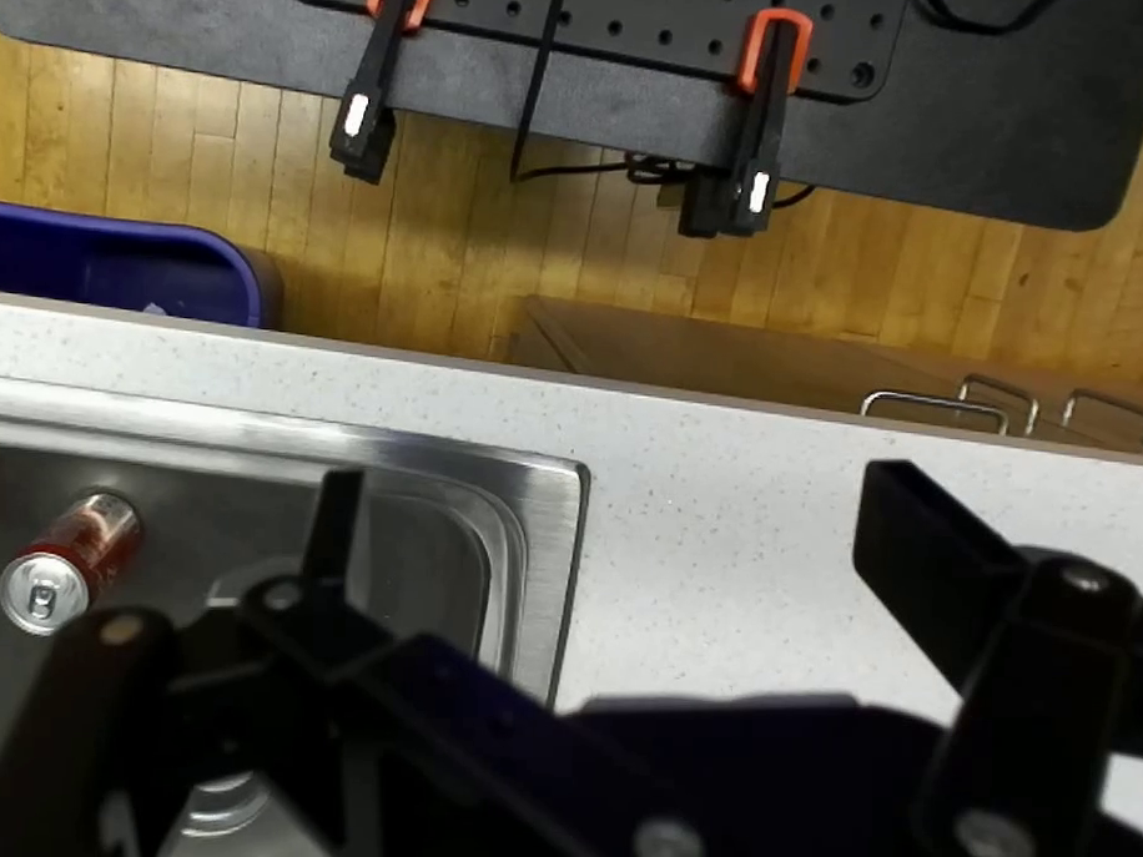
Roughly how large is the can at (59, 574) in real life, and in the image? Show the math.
Real size ≈ 10.8 cm
Edge pixels: (12, 622), (128, 506)
Apparent size = √((128 - 12)² + (622 - 506)²) = 164 px
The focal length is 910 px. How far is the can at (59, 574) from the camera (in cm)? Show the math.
Depth = focal length · real size / apparent size = 910 · 10.8 / 164 = 59.9 cm
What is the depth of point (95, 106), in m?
1.284
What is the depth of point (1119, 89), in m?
0.470
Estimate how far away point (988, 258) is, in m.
1.359
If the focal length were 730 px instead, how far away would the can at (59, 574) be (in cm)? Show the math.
Depth = focal length · real size / apparent size = 730 · 10.8 / 164 = 48.1 cm
